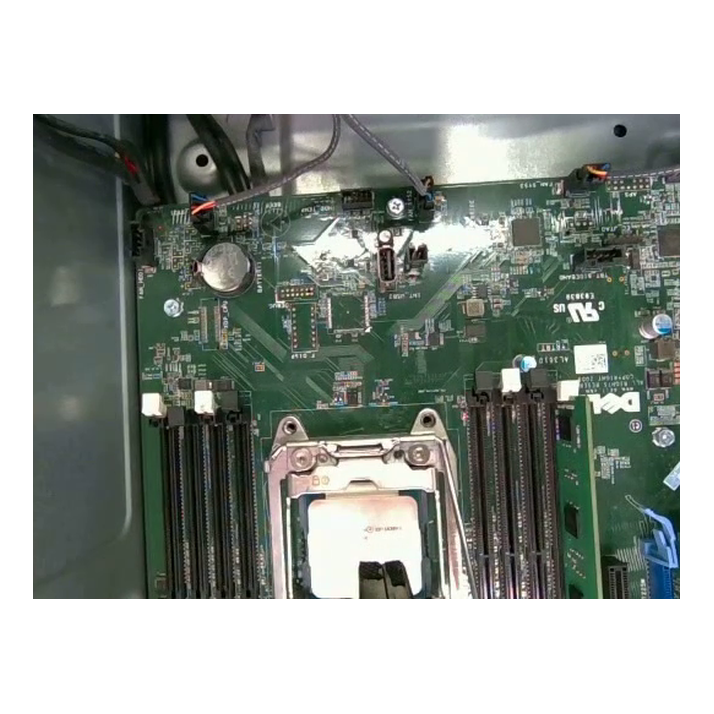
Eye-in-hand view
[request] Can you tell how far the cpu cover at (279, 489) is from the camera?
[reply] 7.6 inches
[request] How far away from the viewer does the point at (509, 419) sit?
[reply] 7.5 inches
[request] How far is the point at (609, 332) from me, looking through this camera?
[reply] 7.7 inches
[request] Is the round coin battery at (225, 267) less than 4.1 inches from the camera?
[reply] no
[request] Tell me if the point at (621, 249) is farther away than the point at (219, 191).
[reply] no
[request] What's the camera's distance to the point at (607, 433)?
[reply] 7.6 inches
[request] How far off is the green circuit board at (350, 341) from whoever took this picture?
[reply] 7.8 inches
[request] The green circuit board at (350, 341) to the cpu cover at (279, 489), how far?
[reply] 2.6 inches
